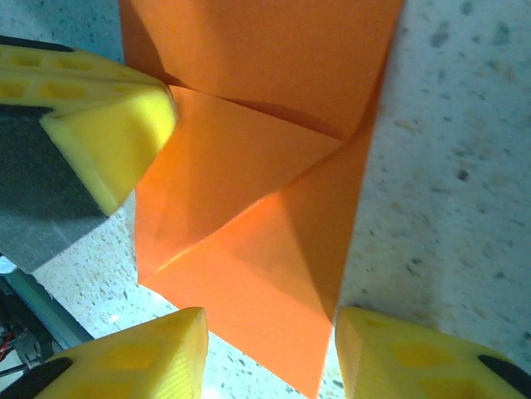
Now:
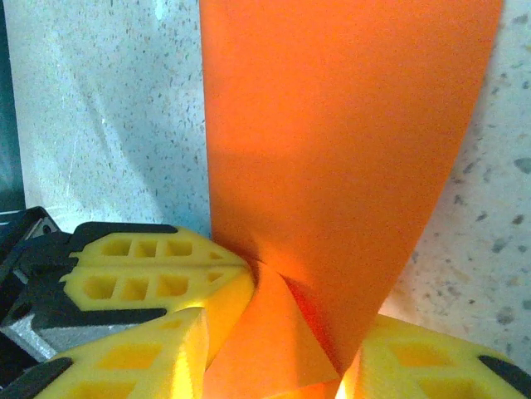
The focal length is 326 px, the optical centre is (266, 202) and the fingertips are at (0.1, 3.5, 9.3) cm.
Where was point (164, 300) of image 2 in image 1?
[51, 101]
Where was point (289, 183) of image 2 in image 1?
out of view
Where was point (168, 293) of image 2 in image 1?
[57, 95]
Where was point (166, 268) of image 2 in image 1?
[54, 76]
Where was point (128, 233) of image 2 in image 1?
[1, 44]
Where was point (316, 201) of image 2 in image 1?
out of view
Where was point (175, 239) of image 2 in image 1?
[69, 57]
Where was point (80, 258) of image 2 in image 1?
out of view
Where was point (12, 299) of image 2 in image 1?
out of view
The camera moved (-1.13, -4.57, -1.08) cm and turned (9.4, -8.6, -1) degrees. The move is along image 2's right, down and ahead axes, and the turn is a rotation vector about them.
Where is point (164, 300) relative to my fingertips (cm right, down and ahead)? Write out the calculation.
Same point in image 1: (51, 101)
Lens distortion: small
Without the rotation = (51, 101) rotated by (-9.4, 8.6, 1) degrees = (122, 160)
Disparity in y = 160 - 300 = -140 px
Pixels from centre = 160 - 202 = -42 px
Depth = (focal length * move down - pixels from centre * move ahead) / disparity = (326 * (-4.57) - (-42) * (-1.08)) / (-140) = (-1489.82 - 45.36) / (-140) = -1535.18 / (-140) = 11.0 cm
Right of the camera = (x - centre x) * depth / focal length = (164 - 266) * 11.0 / 326 = -3.4 cm
Down from the camera = (y - centre y) * depth / focal length = (300 - 202) * 11.0 / 326 = 3.3 cm
Offset = (right, down, depth) - fingertips = (-3.4, 3.3, 11.0) - (0.1, 3.5, 9.3) = (-3.5, -0.2, 1.7) cm
If I closed now, would that point be between the fingertips? no
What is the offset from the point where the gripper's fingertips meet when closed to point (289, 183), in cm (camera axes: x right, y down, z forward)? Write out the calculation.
Same point in image 1: out of view, so can't triangulate
Estimated depth: about 11.2 cm
Right of the camera = (x - centre x) * depth / focal length = (289 - 266) * 11.2 / 326 = 0.8 cm
Down from the camera = (y - centre y) * depth / focal length = (183 - 202) * 11.2 / 326 = -0.7 cm
Offset = (right, down, depth) - fingertips = (0.8, -0.7, 11.2) - (0.1, 3.5, 9.3) = (0.7, -4.2, 1.9) cm
If I closed now, would that point be between the fingertips? no
